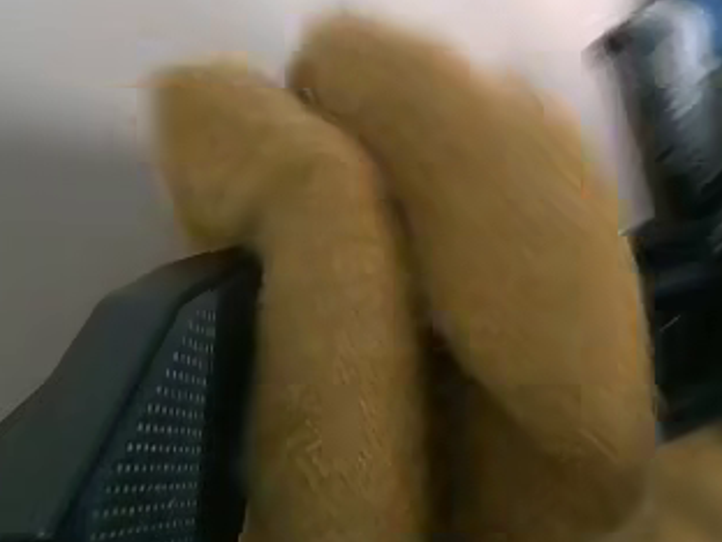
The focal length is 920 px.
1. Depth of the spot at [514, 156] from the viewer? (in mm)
Looks like 93mm.
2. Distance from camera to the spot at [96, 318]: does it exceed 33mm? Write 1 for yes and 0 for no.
1
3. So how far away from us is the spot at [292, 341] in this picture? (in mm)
Somewhere near 85mm.
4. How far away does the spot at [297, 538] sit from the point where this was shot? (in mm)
Roughly 82mm from the viewpoint.
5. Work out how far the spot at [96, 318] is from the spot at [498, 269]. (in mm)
Somewhere around 37mm.
